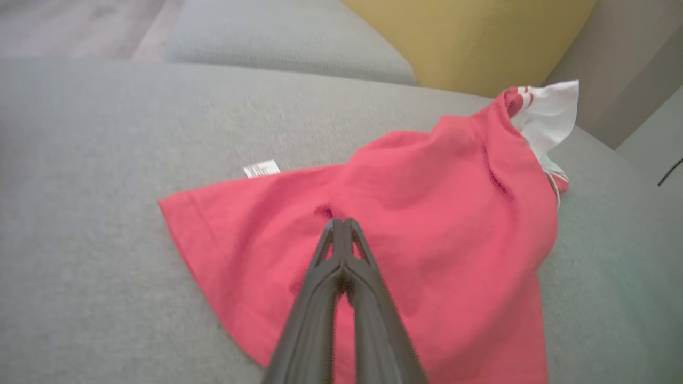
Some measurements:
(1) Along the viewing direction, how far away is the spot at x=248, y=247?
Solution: About 153 millimeters.
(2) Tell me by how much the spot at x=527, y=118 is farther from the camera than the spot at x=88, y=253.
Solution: About 131 millimeters.
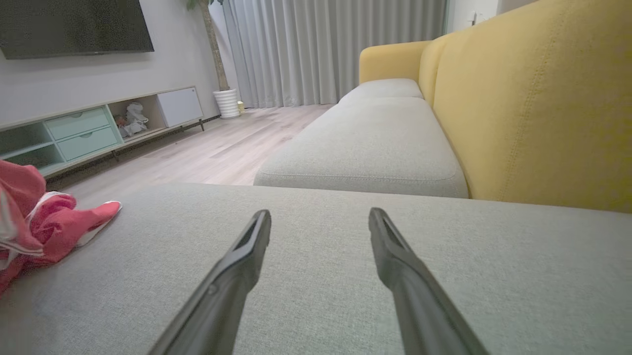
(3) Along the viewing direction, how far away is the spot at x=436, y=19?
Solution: About 2932 millimeters.
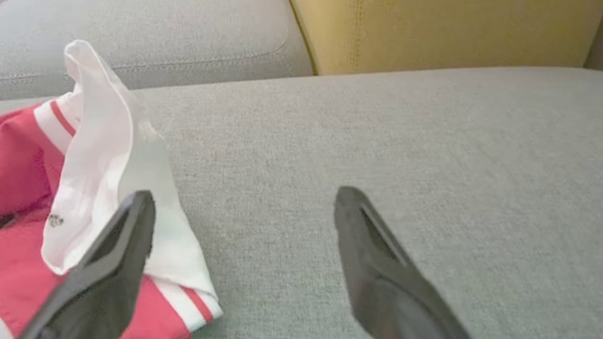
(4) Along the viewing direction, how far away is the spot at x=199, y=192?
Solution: About 259 millimeters.
